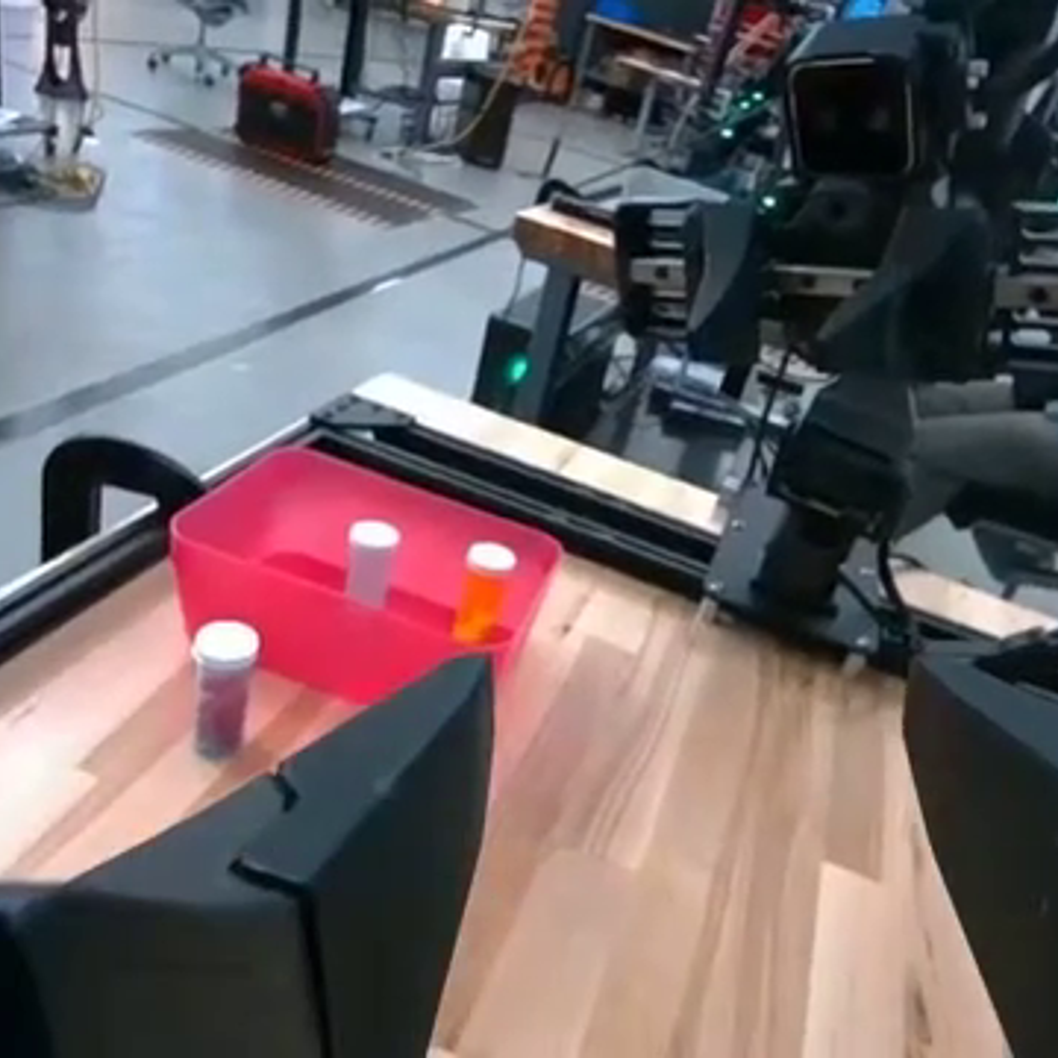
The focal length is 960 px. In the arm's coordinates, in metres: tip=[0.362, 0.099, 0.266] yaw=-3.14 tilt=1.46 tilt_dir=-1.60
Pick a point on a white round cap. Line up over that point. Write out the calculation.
White round cap: at (492, 559)
Spot straight below the gripper: below the picture
Error right in the picture ≈ -0.041 m
Error up in the picture ≈ 0.385 m
Picture right, in the arm's axes = (cos(yaw), sin(yaw)) = (cos(-3.14), sin(-3.14)) = (-1.000, -0.002)
Picture up, in the arm's axes = (-sin(yaw), cos(yaw)) = (0.002, -1.000)
Move = error right × picture right + error up × picture up = -0.041 × (-1.000, -0.002) + 0.385 × (0.002, -1.000) = (0.042, -0.385) m
Goal = tip + move = (0.362, 0.099) + (0.042, -0.385) = (0.404, -0.286) m
Length of the move = √(0.042² + (-0.385)²) = 0.387 m
Lined up before moving (within 0.02 m)? 0.387 ≥ 0.02, so no
